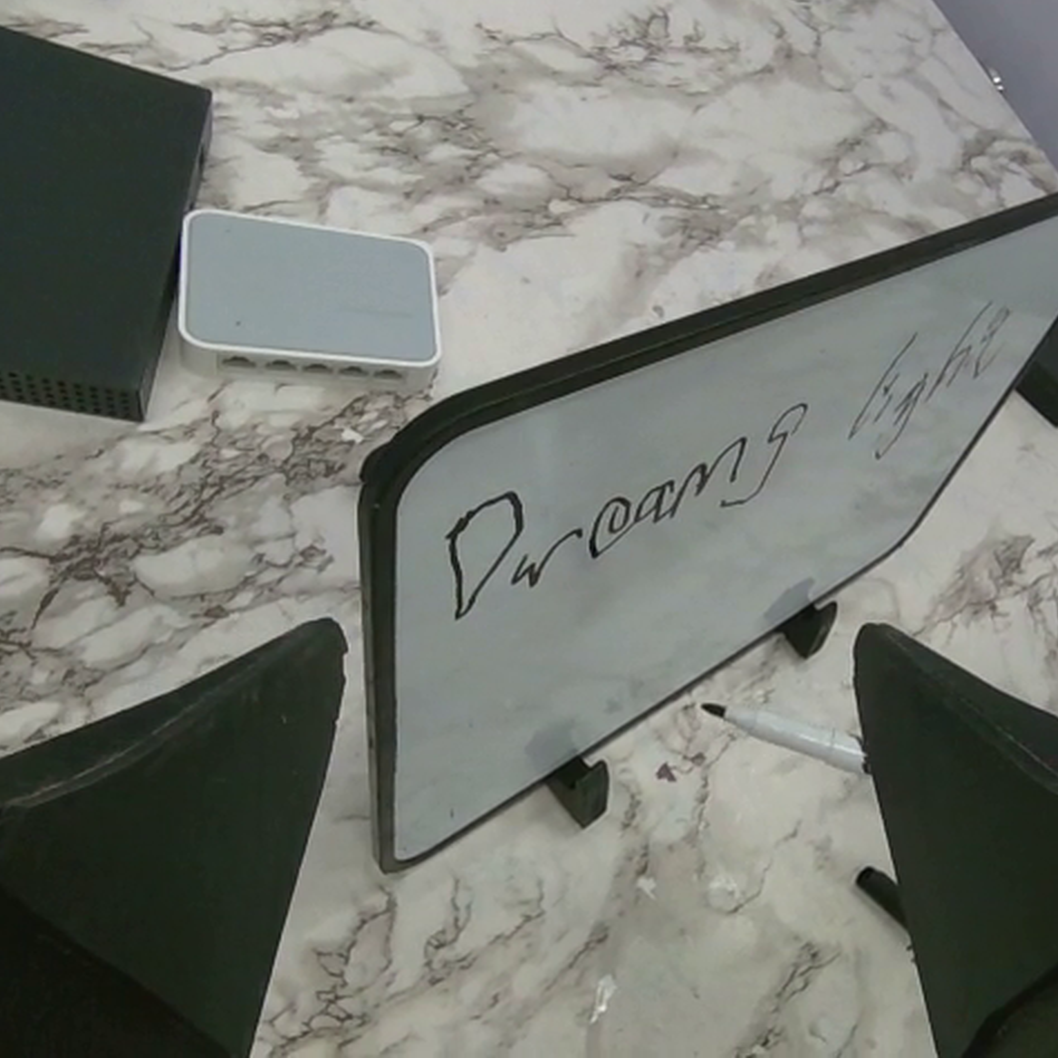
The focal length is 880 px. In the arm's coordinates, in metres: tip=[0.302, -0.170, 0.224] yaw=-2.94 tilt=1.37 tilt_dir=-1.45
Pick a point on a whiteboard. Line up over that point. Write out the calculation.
Whiteboard: pixel (601, 521)
Going straight down, the gripper lands at: (434, 793)
Error right in the picture ≈ 0.016 m
Error up in the picture ≈ 0.048 m
Picture right, in the arm's axes = (cos(yaw), sin(yaw)) = (cos(-2.94), sin(-2.94)) = (-0.980, -0.200)
Picture up, in the arm's axes = (-sin(yaw), cos(yaw)) = (0.200, -0.980)
Move = error right * picture right + error up * picture up = 0.016 * (-0.980, -0.200) + 0.048 * (0.200, -0.980) = (-0.006, -0.050) m
New position = tip + move = (0.302, -0.170) + (-0.006, -0.050) = (0.296, -0.220) m
Distance to move = sqrt((-0.006)^2 + (-0.050)^2) = 0.050 m
Lined up before moving (within 0.02 m)? 0.050 >= 0.02, so no
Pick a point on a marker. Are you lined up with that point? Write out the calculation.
Marker: pixel (835, 746)
Going straight down, the gripper lands at: (434, 793)
Error right in the picture ≈ 0.091 m
Error up in the picture ≈ 0.005 m
Picture right, in the arm's axes = (cos(yaw), sin(yaw)) = (cos(-2.94), sin(-2.94)) = (-0.980, -0.200)
Picture up, in the arm's axes = (-sin(yaw), cos(yaw)) = (0.200, -0.980)
Move = error right * picture right + error up * picture up = 0.091 * (-0.980, -0.200) + 0.005 * (0.200, -0.980) = (-0.088, -0.023) m
New position = tip + move = (0.302, -0.170) + (-0.088, -0.023) = (0.214, -0.193) m
Distance to move = sqrt((-0.088)^2 + (-0.023)^2) = 0.091 m
Lined up (within 0.02 m)? 0.091 >= 0.02, so no
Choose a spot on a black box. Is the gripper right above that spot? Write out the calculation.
Black box: pixel (56, 155)
Going straight down, the gripper lands at: (434, 793)
Error right in the picture ≈ -0.168 m
Error up in the picture ≈ 0.236 m
Picture right, in the arm's axes = (cos(yaw), sin(yaw)) = (cos(-2.94), sin(-2.94)) = (-0.980, -0.200)
Picture up, in the arm's axes = (-sin(yaw), cos(yaw)) = (0.200, -0.980)
Move = error right * picture right + error up * picture up = -0.168 * (-0.980, -0.200) + 0.236 * (0.200, -0.980) = (0.212, -0.198) m
New position = tip + move = (0.302, -0.170) + (0.212, -0.198) = (0.514, -0.368) m
Distance to move = sqrt(0.212^2 + (-0.198)^2) = 0.290 m
Lined up (within 0.02 m)? 0.290 >= 0.02, so no
